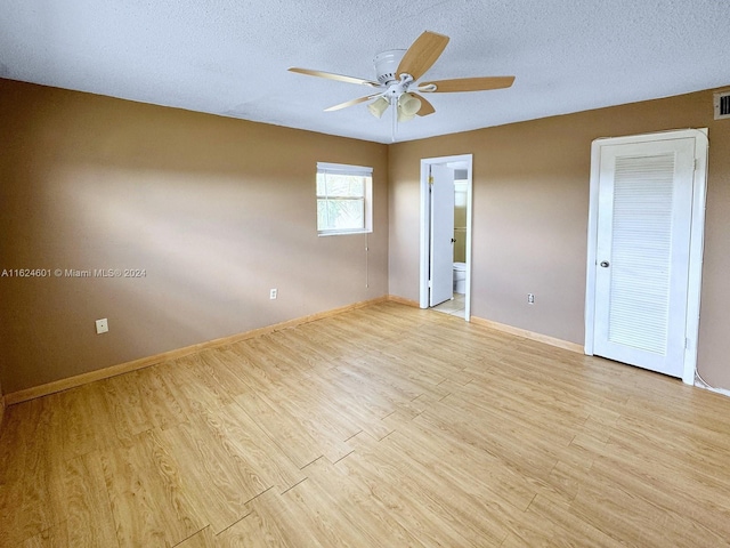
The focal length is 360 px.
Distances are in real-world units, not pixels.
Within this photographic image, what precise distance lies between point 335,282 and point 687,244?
357 cm

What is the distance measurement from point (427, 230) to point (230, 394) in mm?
3282

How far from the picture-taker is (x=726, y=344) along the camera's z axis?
281 centimetres

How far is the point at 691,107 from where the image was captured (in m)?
2.80

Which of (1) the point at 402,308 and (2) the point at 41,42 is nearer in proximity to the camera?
(2) the point at 41,42

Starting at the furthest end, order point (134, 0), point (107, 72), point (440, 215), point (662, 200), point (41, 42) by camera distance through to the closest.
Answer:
point (440, 215)
point (662, 200)
point (107, 72)
point (41, 42)
point (134, 0)

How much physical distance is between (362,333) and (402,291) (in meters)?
1.43

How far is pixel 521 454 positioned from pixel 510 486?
0.98ft

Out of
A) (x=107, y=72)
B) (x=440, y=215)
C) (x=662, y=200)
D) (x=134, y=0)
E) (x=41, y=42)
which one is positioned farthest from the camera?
(x=440, y=215)

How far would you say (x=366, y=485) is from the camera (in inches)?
76.0

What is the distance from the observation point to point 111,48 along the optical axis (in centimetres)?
209

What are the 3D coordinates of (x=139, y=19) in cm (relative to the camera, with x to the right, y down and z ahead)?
(-110, -124, 178)

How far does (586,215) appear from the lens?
3.47m

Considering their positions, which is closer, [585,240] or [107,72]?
[107,72]

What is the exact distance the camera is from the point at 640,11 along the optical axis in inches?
66.6

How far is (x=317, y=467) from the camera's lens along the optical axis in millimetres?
2068

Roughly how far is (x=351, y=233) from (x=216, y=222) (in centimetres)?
187

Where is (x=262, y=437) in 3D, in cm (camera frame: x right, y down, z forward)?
(-65, 105, 233)

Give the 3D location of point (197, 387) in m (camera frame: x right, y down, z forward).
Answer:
(-1.37, 0.93, 2.98)

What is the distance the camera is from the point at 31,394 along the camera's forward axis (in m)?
2.80

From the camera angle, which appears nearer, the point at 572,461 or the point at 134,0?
the point at 134,0

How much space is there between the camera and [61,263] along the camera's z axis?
9.39ft

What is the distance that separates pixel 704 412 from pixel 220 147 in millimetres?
4567
